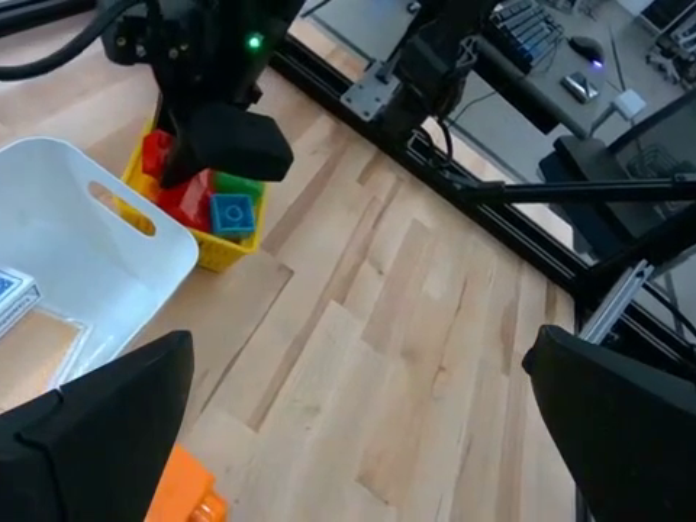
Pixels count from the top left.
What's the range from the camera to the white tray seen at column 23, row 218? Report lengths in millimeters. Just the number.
328
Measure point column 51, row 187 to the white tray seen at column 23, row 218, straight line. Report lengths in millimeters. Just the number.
33
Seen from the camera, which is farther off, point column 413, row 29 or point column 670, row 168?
point column 670, row 168
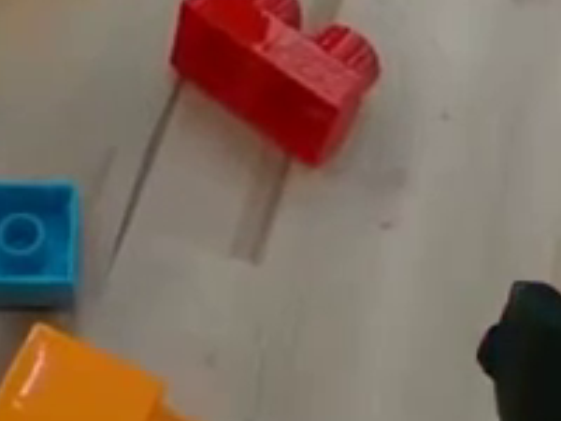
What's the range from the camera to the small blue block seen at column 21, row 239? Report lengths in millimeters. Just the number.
258
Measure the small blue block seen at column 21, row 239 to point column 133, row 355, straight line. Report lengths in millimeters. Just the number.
47
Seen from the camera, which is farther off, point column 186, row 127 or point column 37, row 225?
point column 186, row 127
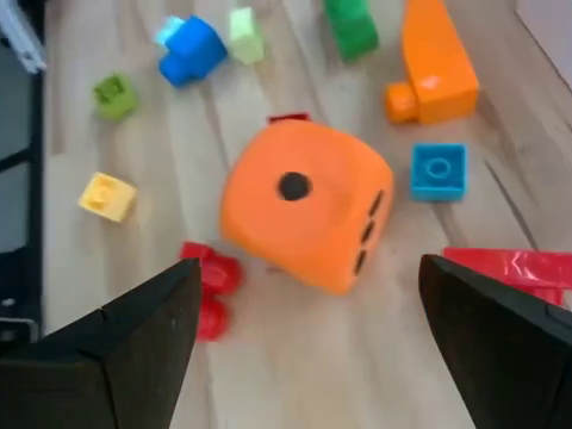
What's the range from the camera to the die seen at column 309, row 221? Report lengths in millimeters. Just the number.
198
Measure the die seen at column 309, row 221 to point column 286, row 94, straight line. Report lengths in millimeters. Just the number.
164
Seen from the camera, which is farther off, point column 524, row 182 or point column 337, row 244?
point column 524, row 182
